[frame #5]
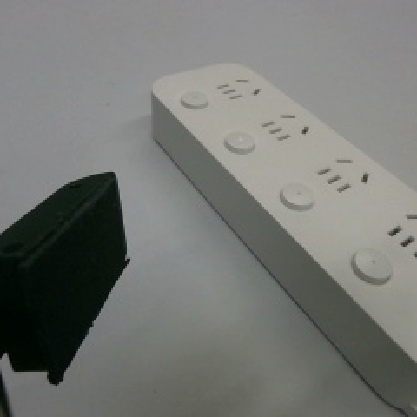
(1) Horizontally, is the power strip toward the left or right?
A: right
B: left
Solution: A
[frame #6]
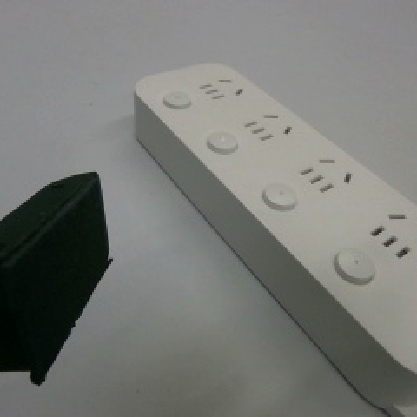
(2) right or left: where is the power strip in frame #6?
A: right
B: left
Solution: A
